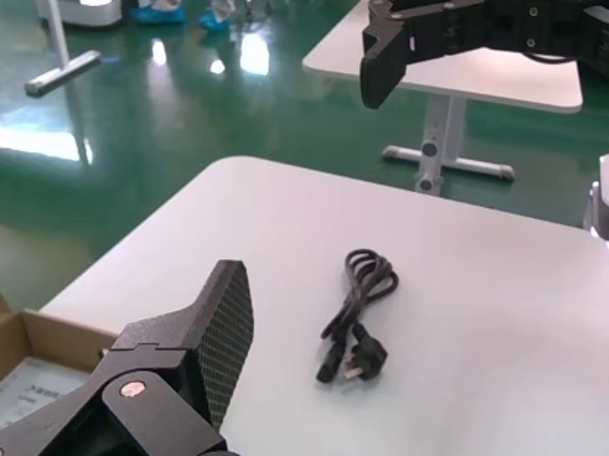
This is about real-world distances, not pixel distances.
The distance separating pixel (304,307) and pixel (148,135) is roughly two hundred thirty-four centimetres.
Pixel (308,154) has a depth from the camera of two hundred seventy-eight centimetres.
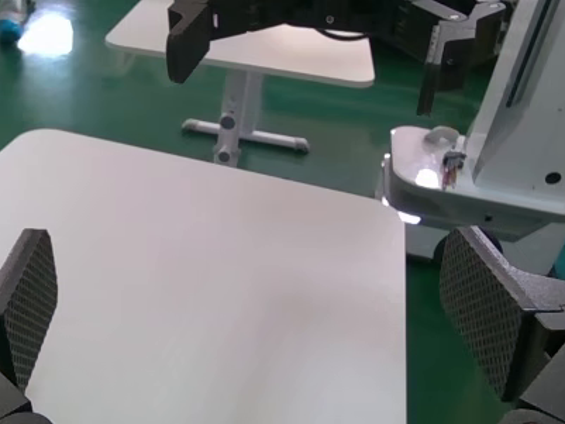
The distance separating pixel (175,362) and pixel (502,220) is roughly one hundred sixty-two centimetres.
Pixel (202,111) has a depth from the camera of two hundred ninety-two centimetres.
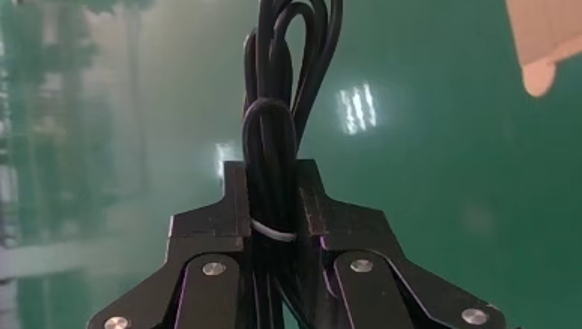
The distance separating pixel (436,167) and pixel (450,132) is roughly four centimetres.
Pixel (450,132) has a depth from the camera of seventy-three centimetres.
